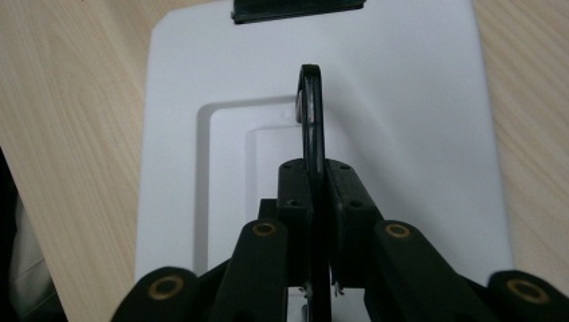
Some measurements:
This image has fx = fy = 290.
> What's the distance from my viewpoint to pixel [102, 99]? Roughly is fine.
Approx. 8 in.
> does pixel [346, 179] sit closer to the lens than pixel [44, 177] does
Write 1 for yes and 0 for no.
1
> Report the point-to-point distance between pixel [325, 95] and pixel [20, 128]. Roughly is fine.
Approx. 9 in.
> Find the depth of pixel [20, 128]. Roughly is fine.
Approx. 8 in.
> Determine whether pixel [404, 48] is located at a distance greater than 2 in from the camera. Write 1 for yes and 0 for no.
1
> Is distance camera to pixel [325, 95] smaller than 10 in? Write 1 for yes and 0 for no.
1
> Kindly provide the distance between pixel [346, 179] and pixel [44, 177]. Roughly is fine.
Approx. 8 in.
